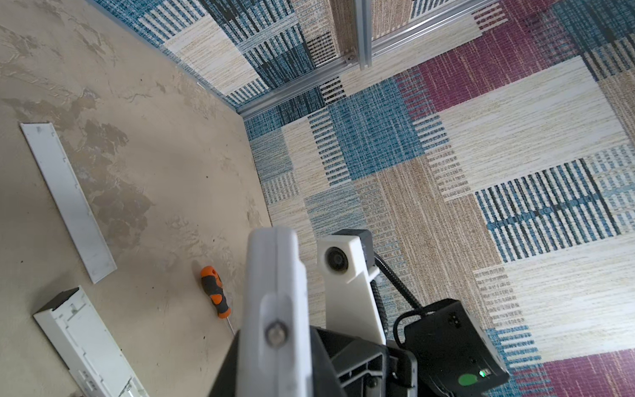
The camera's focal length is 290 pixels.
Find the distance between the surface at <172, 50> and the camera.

About 53.2 cm from the camera.

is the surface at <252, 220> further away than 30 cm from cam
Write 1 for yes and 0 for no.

1

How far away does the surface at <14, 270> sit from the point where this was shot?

Roughly 19.0 cm.

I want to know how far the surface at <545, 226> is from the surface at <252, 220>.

That's roughly 65.7 cm.

